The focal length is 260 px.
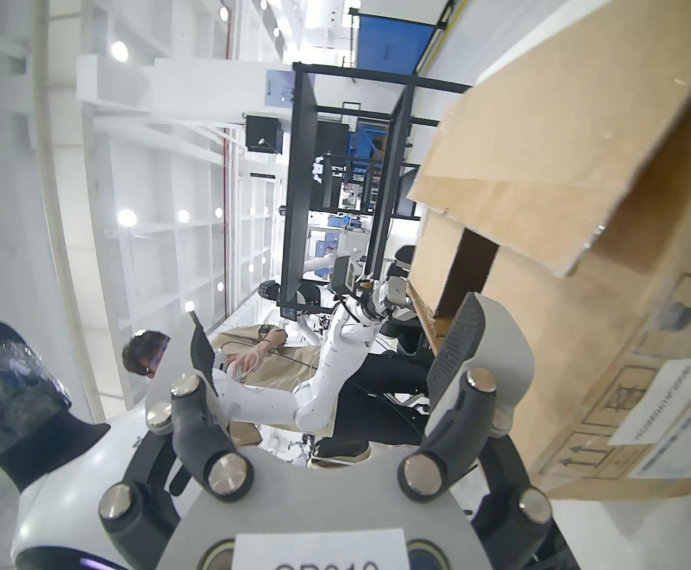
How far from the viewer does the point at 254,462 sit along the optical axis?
0.06 metres

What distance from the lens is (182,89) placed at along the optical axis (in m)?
2.89

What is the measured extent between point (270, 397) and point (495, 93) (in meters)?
0.73

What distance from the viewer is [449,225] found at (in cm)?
27.8

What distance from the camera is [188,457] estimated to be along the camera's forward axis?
0.06 meters

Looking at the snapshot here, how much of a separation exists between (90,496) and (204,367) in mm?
397

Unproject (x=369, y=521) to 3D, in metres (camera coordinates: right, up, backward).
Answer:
(0.007, -0.046, -0.051)

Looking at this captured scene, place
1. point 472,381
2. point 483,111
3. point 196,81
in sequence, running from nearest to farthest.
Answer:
1. point 472,381
2. point 483,111
3. point 196,81

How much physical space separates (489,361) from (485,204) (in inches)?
4.18

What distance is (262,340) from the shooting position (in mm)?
1058

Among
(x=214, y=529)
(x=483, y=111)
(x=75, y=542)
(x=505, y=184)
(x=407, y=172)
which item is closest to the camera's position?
(x=214, y=529)

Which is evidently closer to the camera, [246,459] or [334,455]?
[246,459]

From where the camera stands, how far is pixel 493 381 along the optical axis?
0.07 metres

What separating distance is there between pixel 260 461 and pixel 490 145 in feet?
0.68

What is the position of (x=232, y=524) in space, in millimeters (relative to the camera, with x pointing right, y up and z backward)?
(-20, -46, -50)

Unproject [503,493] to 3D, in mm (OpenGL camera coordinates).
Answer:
(46, -55, -67)

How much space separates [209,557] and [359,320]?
1.746ft

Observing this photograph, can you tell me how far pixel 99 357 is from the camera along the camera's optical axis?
3451 mm

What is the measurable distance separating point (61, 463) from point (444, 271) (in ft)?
1.95

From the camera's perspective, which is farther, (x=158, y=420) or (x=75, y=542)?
(x=75, y=542)

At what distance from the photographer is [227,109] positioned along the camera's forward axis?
116.64 inches

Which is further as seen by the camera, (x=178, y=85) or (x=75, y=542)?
(x=178, y=85)

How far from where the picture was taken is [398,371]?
0.96 metres
